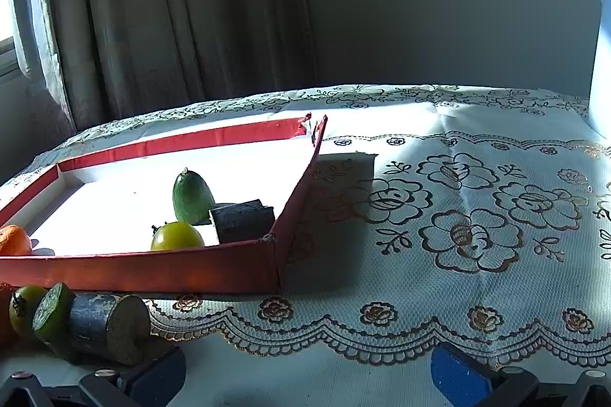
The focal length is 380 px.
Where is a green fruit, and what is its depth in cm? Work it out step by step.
Location: (194, 201)
Edge pixels: (172, 191), (214, 204)
Span in pixels = sqrt((214 - 172)^2 + (204 - 191)^2) = 44 px
True span ≈ 3.3 cm
Distance = focal length * true span / span in pixels = 380 * 3.3 / 44 = 28.5 cm
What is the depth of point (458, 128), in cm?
37.4
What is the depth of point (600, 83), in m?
0.332
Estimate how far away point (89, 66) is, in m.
0.670
